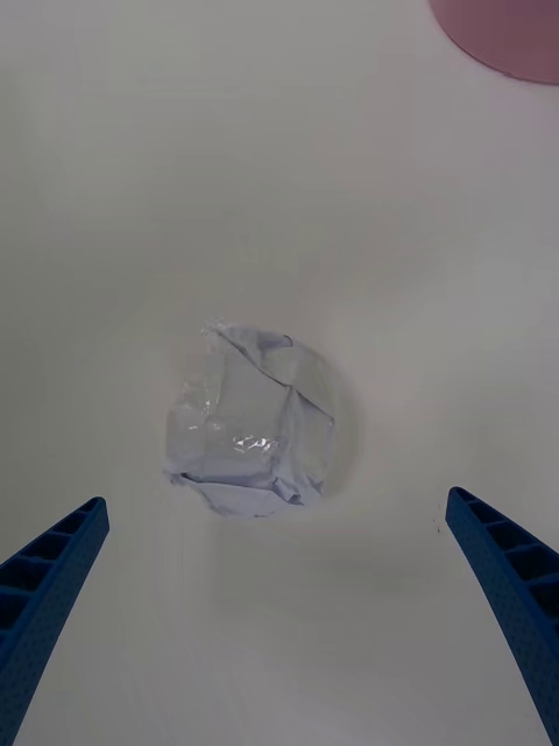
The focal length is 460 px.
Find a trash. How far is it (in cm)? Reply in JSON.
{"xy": [249, 427], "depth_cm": 16.1}
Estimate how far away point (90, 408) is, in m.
0.23
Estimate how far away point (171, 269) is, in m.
0.24
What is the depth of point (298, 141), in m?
0.25
